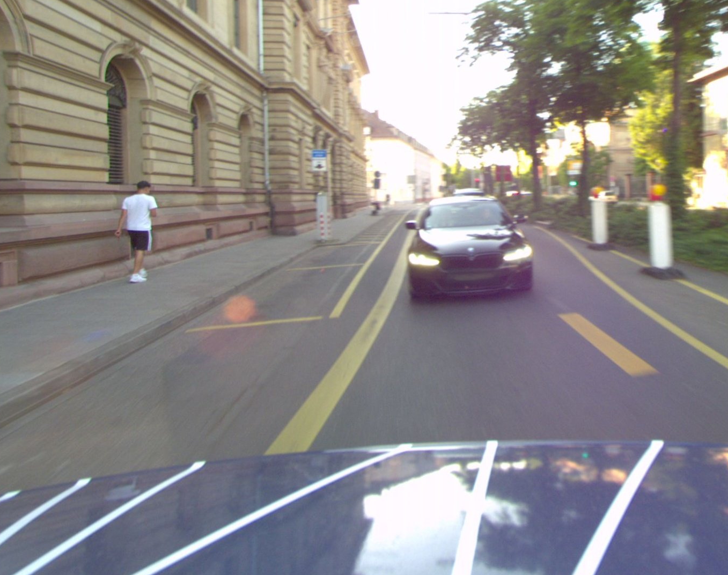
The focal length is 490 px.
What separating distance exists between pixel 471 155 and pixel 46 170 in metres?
40.5

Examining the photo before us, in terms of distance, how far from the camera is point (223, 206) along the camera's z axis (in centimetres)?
1559

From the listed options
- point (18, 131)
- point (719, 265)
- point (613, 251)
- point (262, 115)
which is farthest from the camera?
point (262, 115)

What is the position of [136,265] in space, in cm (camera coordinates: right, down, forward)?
(-370, -50, 980)

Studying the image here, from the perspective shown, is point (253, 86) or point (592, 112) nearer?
point (592, 112)

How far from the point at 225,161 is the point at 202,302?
7.84 meters

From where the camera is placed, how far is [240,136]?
54.8 feet

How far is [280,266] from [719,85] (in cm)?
3583

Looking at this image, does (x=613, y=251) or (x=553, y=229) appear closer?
(x=613, y=251)

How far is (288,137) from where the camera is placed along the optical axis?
751 inches

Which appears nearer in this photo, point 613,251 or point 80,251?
point 80,251

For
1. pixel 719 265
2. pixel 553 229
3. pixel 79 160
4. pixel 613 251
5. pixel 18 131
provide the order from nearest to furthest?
pixel 719 265, pixel 18 131, pixel 79 160, pixel 613 251, pixel 553 229

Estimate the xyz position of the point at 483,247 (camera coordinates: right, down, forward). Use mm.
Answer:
(1622, -519, 6445)

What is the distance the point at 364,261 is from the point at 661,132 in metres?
34.1

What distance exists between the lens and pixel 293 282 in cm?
1086

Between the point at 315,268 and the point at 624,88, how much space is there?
36.8 feet

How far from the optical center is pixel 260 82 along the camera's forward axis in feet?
58.3

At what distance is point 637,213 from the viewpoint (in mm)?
11978

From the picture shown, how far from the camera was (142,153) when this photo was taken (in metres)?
11.6

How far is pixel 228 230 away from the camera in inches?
613

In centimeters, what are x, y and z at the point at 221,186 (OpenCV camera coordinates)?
(-392, -303, 1561)

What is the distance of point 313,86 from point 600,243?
63.2 ft

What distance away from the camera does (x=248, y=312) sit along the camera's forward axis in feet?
27.6
